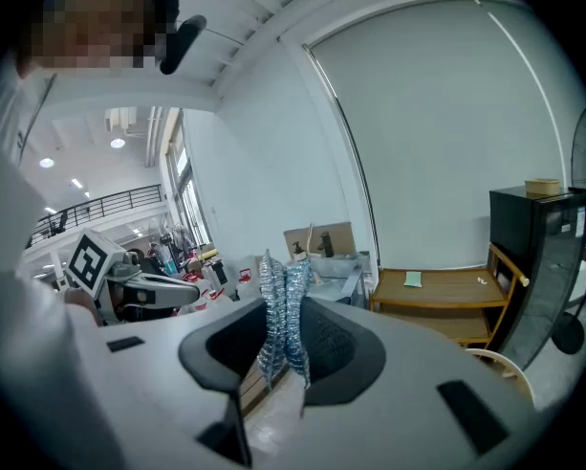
the camera and the surface at (330, 322) less than 0.04 metres apart? -> No
The scrubber at (283, 309) is how far from the camera in meters? -> 0.097 metres
So how far is the surface at (330, 322) from the scrubber at (283, 309) in meters? -> 0.038 metres
